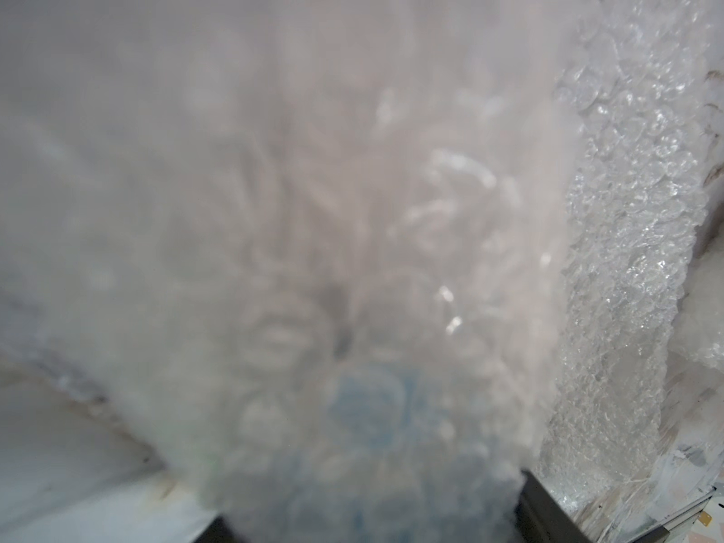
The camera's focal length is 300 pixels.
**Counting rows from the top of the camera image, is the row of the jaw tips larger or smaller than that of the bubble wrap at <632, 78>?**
larger

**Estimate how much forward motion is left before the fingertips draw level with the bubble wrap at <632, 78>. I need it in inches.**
2.4

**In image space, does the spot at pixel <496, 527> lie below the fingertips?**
yes

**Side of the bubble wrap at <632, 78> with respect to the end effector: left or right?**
right

